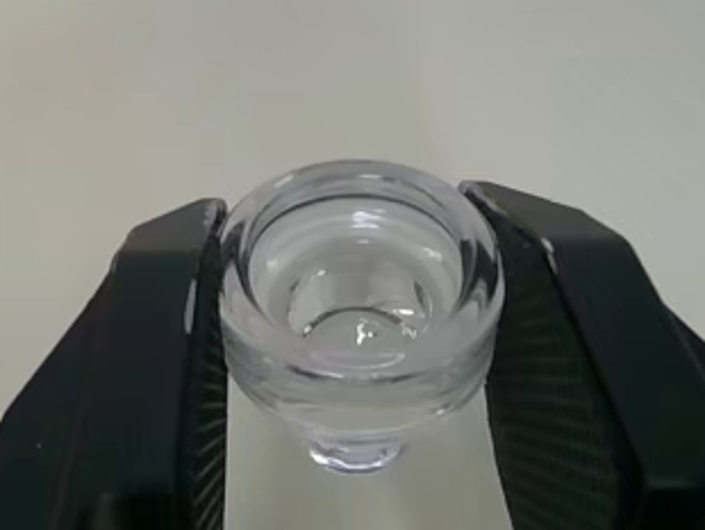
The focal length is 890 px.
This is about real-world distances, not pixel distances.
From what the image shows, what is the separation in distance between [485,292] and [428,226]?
1.0 centimetres

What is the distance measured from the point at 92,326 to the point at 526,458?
0.129 feet

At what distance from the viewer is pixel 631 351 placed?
6.9 centimetres

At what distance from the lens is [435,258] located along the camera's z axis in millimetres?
89

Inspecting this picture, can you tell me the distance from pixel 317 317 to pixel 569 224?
0.03m

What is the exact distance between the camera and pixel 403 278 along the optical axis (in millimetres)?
91

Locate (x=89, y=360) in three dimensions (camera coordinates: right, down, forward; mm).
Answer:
(-20, 7, 68)

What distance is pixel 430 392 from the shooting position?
0.08 metres

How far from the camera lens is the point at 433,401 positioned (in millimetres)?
84

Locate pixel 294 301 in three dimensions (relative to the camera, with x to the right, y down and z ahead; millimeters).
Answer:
(-6, 3, 91)

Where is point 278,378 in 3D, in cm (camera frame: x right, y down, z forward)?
(-0.7, 1.0, 8.1)

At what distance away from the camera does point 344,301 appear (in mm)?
93

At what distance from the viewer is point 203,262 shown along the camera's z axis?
7.9 cm

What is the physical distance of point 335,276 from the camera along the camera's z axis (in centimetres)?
9.3

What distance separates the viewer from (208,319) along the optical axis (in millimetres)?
76
